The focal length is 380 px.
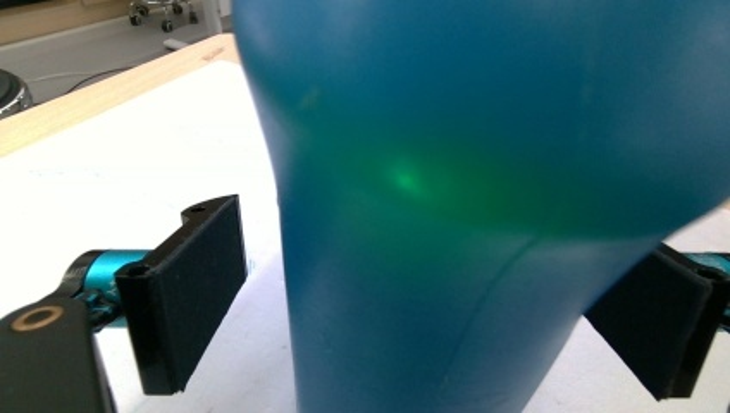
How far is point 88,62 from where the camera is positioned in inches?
67.11

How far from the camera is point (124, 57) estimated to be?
5.833ft

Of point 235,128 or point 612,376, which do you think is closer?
point 612,376

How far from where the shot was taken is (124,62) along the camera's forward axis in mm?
1735

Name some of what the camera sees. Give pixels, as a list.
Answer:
- bottle (481, 172)

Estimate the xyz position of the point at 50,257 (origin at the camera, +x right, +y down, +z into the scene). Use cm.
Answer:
(-16.4, 2.7, 19.3)

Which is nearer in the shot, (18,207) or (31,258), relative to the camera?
(31,258)

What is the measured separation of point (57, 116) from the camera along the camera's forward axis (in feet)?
1.074

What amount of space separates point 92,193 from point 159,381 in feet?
0.669

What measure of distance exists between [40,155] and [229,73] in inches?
7.10

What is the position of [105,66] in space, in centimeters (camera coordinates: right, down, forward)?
(-118.5, -64.0, 169.3)

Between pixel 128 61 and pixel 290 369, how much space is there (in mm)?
2063

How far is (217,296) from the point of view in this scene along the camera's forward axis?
0.099m

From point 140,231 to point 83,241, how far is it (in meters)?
0.028

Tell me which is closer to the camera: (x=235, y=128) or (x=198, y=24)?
(x=235, y=128)

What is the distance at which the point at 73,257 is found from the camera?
195 mm

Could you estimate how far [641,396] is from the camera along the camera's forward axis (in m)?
0.169

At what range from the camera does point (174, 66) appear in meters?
0.419
